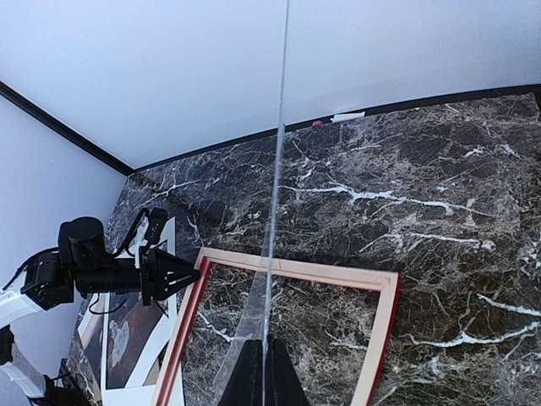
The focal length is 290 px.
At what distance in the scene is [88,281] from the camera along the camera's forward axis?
37.4cm

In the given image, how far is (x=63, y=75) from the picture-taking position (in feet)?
1.81

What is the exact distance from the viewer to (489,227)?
0.25m

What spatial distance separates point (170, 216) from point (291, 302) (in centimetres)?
39.0

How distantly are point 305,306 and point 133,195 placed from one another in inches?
26.83

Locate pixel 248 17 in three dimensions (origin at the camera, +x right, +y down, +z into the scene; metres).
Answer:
(-0.021, -0.267, 0.356)

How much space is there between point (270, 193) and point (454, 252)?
0.995 feet

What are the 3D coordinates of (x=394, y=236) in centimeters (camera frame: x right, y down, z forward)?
(15.9, 4.0, 32.5)

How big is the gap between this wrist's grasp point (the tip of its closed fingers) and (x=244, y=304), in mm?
335

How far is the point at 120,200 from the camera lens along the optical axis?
35.62 inches

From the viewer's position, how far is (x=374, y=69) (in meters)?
0.38

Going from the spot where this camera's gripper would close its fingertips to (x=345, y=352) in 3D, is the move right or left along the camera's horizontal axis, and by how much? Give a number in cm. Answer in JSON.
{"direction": "right", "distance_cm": 9.5}

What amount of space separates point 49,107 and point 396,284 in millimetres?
994

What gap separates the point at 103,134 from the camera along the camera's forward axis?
791 mm

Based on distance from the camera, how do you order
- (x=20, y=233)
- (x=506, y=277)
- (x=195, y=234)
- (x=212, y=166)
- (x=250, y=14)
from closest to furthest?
(x=506, y=277) < (x=250, y=14) < (x=195, y=234) < (x=212, y=166) < (x=20, y=233)

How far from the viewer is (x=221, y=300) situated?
17.40 inches

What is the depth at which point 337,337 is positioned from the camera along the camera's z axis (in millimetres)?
308

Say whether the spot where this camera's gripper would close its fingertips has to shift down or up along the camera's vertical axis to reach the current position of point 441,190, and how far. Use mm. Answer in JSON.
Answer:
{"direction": "up", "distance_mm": 68}

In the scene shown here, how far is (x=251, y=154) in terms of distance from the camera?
566 millimetres

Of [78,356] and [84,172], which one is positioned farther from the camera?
[84,172]

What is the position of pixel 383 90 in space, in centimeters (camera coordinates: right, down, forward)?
(19.4, -18.1, 41.5)

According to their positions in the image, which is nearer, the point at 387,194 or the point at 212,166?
the point at 387,194

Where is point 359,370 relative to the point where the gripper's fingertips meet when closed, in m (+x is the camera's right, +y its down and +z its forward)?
(0.108, 0.133, 0.181)

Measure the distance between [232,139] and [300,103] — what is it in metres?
0.21

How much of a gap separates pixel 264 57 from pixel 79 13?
1.179 ft

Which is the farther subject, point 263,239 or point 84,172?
point 84,172

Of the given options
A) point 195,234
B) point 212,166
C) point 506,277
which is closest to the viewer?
point 506,277
